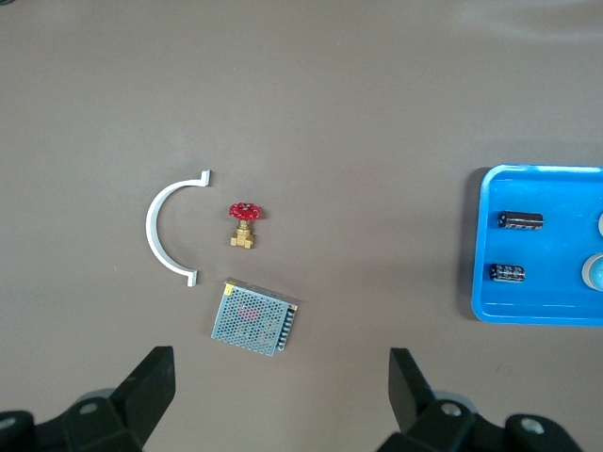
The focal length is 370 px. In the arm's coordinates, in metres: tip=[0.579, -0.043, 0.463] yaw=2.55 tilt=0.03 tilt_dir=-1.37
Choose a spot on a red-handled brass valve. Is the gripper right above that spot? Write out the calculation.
Red-handled brass valve: pixel (246, 212)
Going straight down, the gripper lands at: (304, 246)
Error right in the picture ~ -0.092 m
Error up in the picture ~ 0.062 m
Picture right, in the arm's axes = (cos(yaw), sin(yaw)) = (cos(2.55), sin(2.55)) = (-0.830, 0.558)
Picture up, in the arm's axes = (-sin(yaw), cos(yaw)) = (-0.558, -0.830)
Move = error right * picture right + error up * picture up = -0.092 * (-0.830, 0.558) + 0.062 * (-0.558, -0.830) = (0.042, -0.103) m
Goal = tip + move = (0.579, -0.043) + (0.042, -0.103) = (0.621, -0.146) m
Distance to move = sqrt(0.042**2 + (-0.103)**2) = 0.111 m
Lined up (within 0.02 m)? 0.111 >= 0.02, so no
